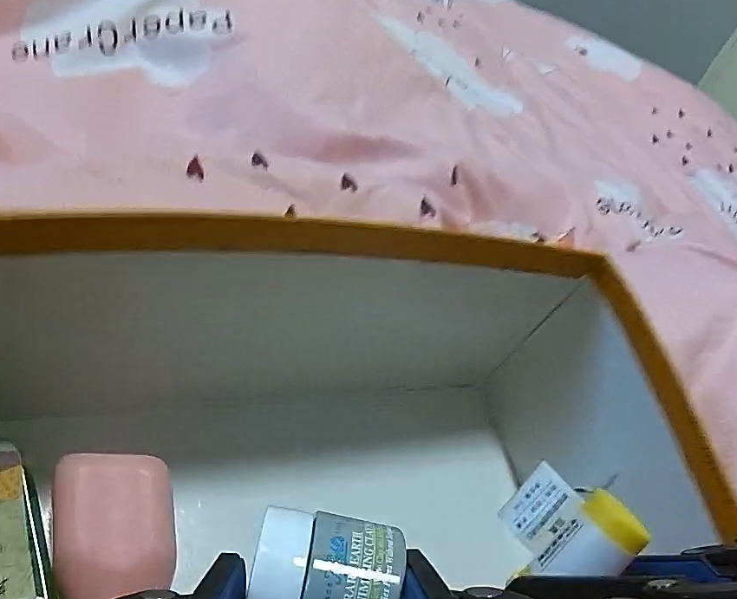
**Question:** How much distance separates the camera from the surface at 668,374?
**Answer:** Judging by eye, the surface at 668,374 is 25.8 cm from the camera.

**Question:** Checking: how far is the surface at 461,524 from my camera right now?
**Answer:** The distance from the camera to the surface at 461,524 comes out to 29.8 cm.

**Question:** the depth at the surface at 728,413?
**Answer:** Seen from the camera, the surface at 728,413 lies at a depth of 31.5 cm.

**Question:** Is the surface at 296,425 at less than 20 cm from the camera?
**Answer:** nope

